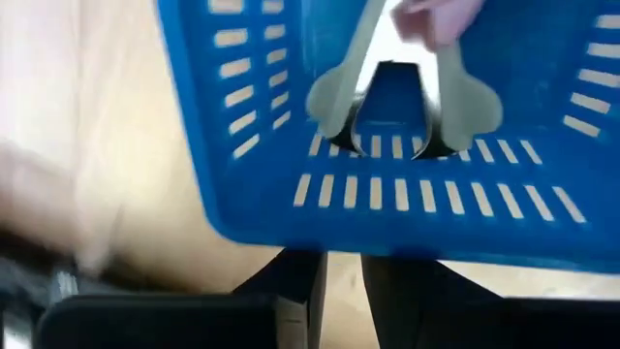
> i need the depth for the staple remover seen at column 445, row 95
(in millimetres) No need to be exact. Format: JSON
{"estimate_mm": 100}
> So which is further, point column 319, row 111 or point column 347, row 260? Format: JSON
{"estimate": "point column 347, row 260"}
> What's the depth to point column 292, row 286? (in millimetres) No need to be exact. Format: JSON
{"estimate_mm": 61}
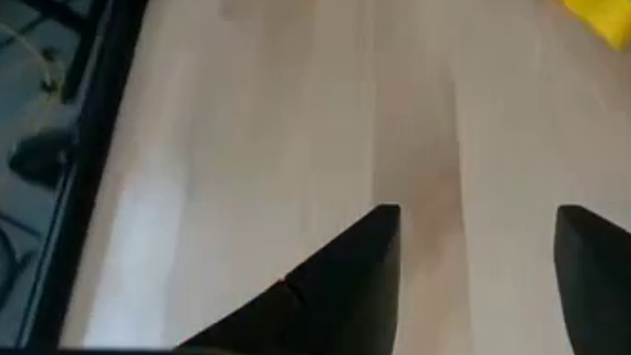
> i need the depth for point column 6, row 287
(in millimetres) No need to be exact. Format: JSON
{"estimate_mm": 2412}
> So which is further, point column 201, row 63 or point column 329, row 233? Format: JSON
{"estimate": "point column 201, row 63"}
> What's the depth to point column 537, row 8? (in millimetres) No need to be exact. Format: JSON
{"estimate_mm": 269}
